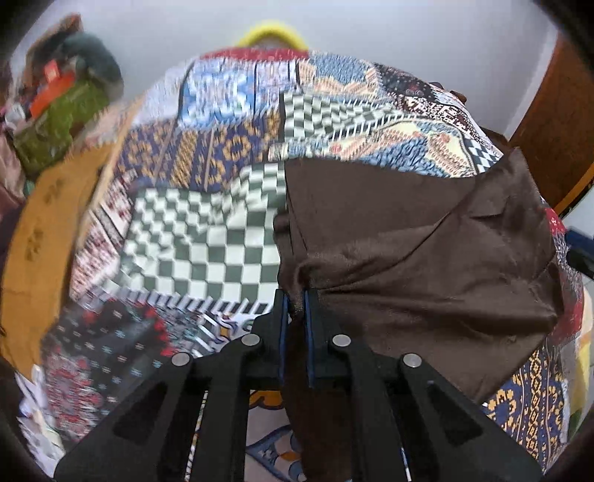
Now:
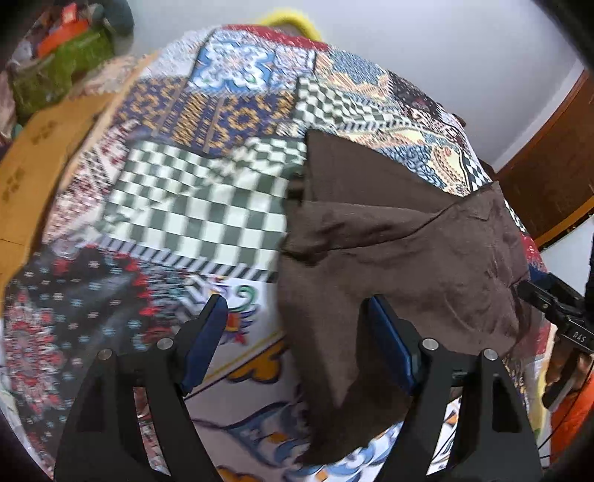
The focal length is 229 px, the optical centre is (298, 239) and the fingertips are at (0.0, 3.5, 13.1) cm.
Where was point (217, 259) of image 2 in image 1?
[223, 298]
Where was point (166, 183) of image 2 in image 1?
[173, 227]
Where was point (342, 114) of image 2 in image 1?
[331, 122]
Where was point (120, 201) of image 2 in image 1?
[133, 250]
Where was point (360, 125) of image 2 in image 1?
[351, 129]
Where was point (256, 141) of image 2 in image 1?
[249, 171]
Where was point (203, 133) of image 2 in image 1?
[200, 170]
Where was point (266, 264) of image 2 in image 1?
[268, 297]
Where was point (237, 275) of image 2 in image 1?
[243, 311]
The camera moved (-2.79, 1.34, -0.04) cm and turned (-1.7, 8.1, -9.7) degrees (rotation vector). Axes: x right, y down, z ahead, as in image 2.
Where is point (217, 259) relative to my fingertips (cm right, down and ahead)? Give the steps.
Same point in image 1: (223, 298)
Lens distortion: small
Without the rotation = (223, 298) rotated by (1.7, -8.1, 9.7) degrees = (177, 277)
Shift in x = 177 - 217 = -40 px
Pixels from centre = 177 - 298 = -121 px
Depth = (focal length × move right - pixels from centre × move ahead) / shift = (229 × (-2.79) - (-121) × (-0.04)) / (-40) = (-638.91 - 4.84) / (-40) = -643.75 / (-40) = 16.1 cm
Right of the camera ≈ -6.0 cm
Down from the camera ≈ 1.5 cm
From the fingertips = (right, down, depth) - fingertips = (-6.0, 1.5, 16.1) - (0.0, 3.5, 13.1) = (-6.0, -2.0, 3.0) cm
Between the fingers? no
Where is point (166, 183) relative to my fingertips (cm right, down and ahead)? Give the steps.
Same point in image 1: (173, 227)
Lens distortion: too large to triangulate
Depth by eye ≈ 21.5 cm
Right of the camera ≈ -14.4 cm
Down from the camera ≈ -6.1 cm
From the fingertips = (right, down, depth) - fingertips = (-14.4, -6.1, 21.5) - (0.0, 3.5, 13.1) = (-14.4, -9.6, 8.4) cm
Between the fingers? no
